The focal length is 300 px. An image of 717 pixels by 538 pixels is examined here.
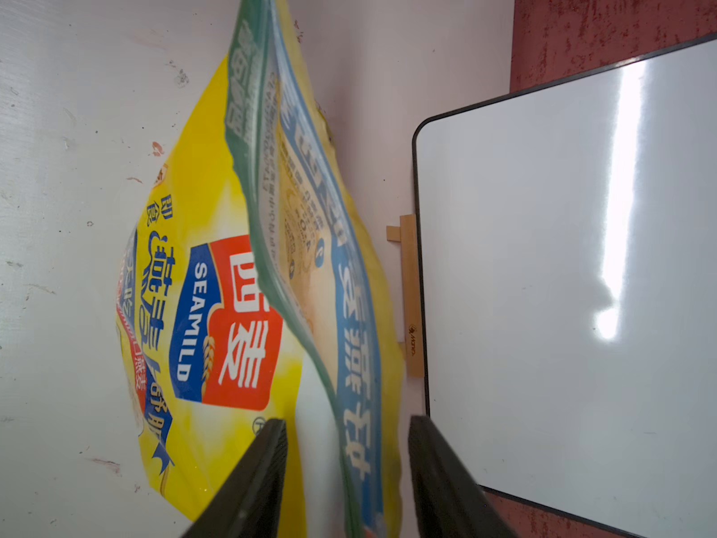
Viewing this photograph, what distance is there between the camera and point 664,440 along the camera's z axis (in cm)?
28.8

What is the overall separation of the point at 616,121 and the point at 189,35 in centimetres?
42.2

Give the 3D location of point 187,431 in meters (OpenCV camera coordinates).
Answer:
(-0.078, 0.069, 0.134)

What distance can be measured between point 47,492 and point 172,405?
22.5 centimetres

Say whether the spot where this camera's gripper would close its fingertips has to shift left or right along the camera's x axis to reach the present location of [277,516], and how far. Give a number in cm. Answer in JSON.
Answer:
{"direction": "left", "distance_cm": 2.0}

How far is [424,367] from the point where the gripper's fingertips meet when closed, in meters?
0.307

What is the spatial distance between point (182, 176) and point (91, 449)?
261 millimetres

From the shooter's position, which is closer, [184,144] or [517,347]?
[184,144]

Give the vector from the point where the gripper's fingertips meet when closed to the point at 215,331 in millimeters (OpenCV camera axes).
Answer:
(-57, -24, 30)

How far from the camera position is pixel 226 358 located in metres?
0.120

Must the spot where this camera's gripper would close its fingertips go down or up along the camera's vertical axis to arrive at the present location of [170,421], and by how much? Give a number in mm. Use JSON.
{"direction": "down", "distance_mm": 20}

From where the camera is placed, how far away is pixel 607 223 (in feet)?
0.976

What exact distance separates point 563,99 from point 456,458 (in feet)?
1.161

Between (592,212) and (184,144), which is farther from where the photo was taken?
(592,212)

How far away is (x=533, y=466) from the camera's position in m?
0.340

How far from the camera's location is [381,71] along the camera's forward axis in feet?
1.395

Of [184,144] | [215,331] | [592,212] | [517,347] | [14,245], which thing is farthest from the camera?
[517,347]

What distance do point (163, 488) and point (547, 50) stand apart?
77.7 centimetres

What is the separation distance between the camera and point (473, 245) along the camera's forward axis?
0.356 metres

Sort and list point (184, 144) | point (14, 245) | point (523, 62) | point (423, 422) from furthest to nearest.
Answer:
point (523, 62)
point (14, 245)
point (184, 144)
point (423, 422)

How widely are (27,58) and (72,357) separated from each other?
23.4 centimetres

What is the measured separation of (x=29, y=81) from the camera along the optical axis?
23.2cm

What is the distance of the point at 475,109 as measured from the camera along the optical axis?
34.7cm

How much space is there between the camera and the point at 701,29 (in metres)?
0.397

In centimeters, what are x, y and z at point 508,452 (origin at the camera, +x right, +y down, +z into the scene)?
(16.8, 19.2, 35.2)

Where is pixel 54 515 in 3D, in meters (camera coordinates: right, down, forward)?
(-0.253, 0.192, 0.242)

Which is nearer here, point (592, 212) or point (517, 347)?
point (592, 212)
